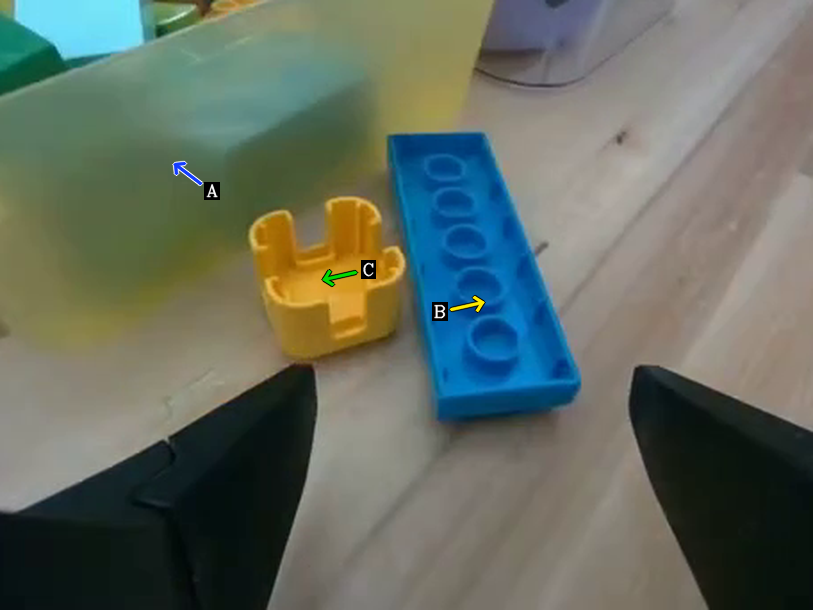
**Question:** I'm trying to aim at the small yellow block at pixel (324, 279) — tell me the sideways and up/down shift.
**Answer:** Left: 3.7 centimetres, up: 0.8 centimetres.

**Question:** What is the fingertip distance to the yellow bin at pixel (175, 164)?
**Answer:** 8.2 centimetres.

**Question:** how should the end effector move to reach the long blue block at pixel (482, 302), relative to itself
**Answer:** Right: 0.4 centimetres, up: 0.3 centimetres, forward: 4.1 centimetres.

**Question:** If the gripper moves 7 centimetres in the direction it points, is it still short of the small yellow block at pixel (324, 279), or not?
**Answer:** No.

